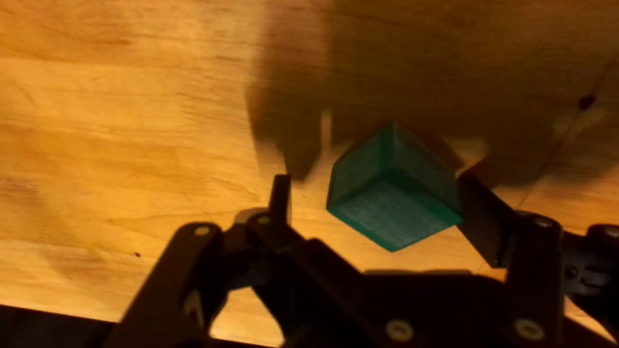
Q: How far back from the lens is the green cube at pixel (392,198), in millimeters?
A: That's 131mm.
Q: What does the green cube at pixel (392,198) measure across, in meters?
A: Best guess: 0.047m.
